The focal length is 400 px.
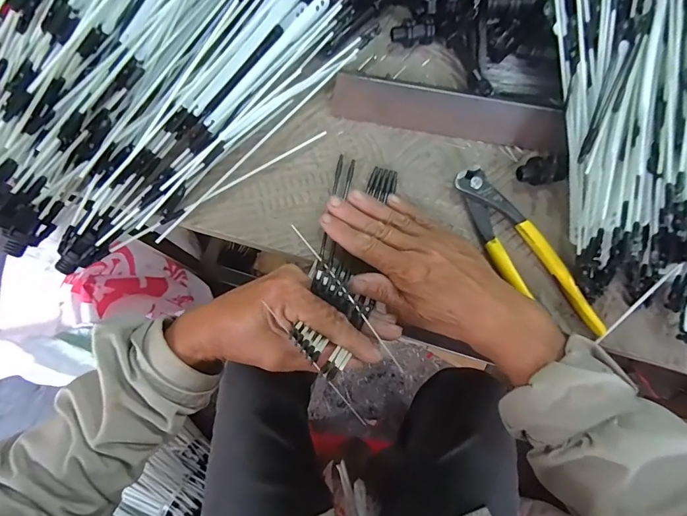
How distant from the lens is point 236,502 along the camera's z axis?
470 mm

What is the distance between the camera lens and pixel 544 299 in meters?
0.323

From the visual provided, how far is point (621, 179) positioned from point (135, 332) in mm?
364

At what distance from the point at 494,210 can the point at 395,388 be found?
0.837m

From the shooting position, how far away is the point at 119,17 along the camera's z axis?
0.903 ft

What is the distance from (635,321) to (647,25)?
0.737 ft

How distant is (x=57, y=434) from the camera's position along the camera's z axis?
10.34 inches

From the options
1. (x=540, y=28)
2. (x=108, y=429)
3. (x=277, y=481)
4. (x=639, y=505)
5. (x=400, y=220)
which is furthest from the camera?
(x=277, y=481)

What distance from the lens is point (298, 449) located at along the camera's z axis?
507 millimetres

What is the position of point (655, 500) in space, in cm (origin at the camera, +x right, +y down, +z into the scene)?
(17.4, 13.5, 22.3)

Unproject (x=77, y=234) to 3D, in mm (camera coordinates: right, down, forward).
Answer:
(-193, -17, 291)

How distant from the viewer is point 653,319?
0.324 meters

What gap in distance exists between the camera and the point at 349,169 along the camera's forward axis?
13.56 inches

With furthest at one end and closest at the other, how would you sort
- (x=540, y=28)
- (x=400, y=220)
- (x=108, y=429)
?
(x=540, y=28), (x=400, y=220), (x=108, y=429)

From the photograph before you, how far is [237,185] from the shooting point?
13.28 inches

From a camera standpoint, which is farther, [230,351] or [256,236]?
[256,236]

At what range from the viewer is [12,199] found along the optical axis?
0.247 m

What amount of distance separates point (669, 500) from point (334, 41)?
0.409 m

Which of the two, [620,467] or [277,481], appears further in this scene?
[277,481]

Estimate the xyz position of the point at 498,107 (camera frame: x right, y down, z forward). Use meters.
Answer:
(0.132, -0.128, 0.341)

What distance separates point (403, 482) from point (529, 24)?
562 millimetres

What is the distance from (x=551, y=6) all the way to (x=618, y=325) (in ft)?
0.862

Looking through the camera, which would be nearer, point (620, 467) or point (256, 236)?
point (620, 467)
